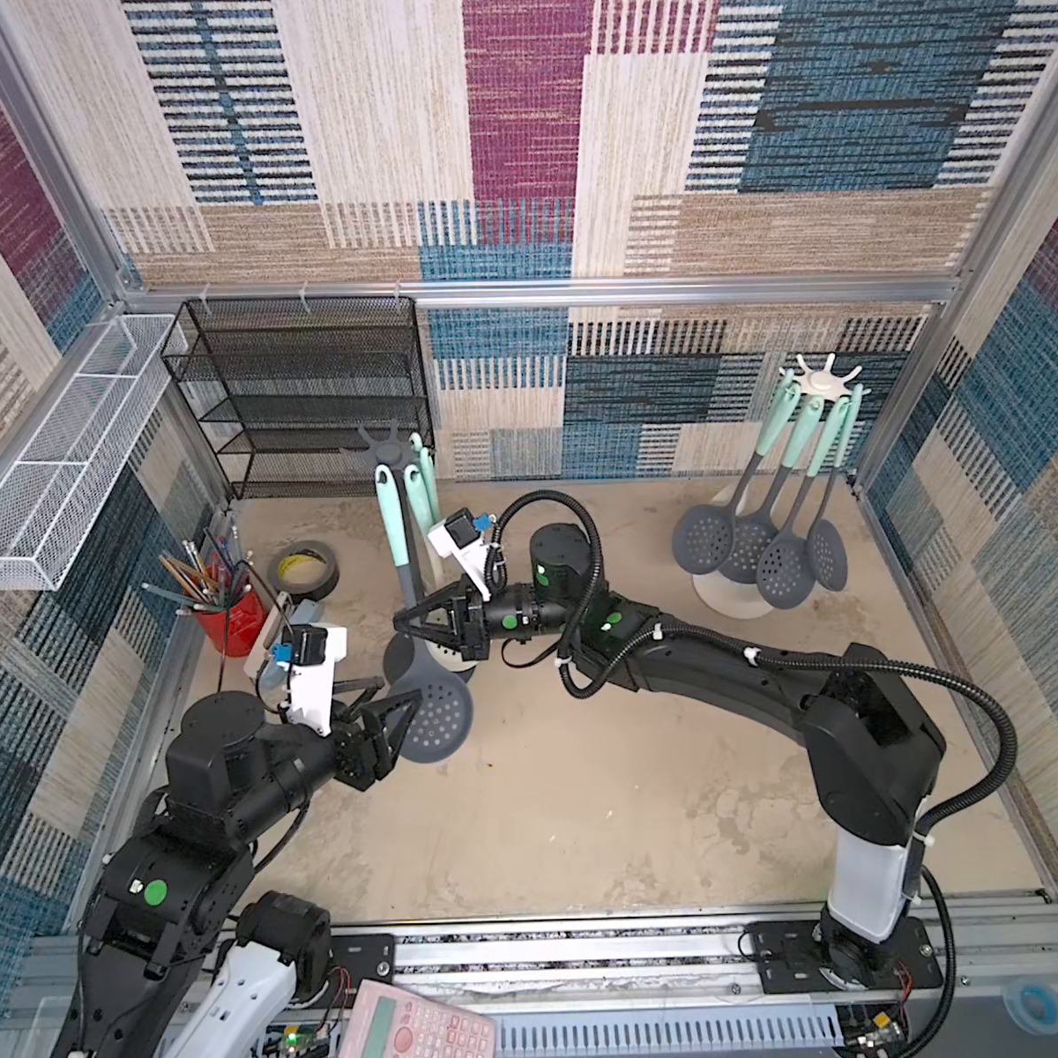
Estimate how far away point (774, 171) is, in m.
0.847
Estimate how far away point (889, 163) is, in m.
0.843
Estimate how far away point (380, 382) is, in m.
1.100
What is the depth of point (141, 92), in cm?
76.2
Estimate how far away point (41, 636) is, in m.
0.796
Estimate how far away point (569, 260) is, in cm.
94.1
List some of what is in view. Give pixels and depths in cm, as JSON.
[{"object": "grey skimmer", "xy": [826, 552], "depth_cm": 95.5}, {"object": "grey skimmer", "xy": [703, 535], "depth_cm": 97.3}, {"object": "grey skimmer", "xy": [786, 568], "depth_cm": 93.5}, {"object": "grey skimmer", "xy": [750, 532], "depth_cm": 95.7}, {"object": "black wire mesh shelf", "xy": [286, 390], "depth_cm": 110.2}, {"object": "black tape roll", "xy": [303, 568], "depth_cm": 111.4}]
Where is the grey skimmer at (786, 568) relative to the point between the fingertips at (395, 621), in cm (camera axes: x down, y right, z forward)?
-5.1, 50.8, 21.4
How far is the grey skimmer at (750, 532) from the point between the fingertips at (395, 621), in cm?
53.2
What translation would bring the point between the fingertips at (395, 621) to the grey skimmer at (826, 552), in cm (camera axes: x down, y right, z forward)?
-7.3, 57.3, 23.3
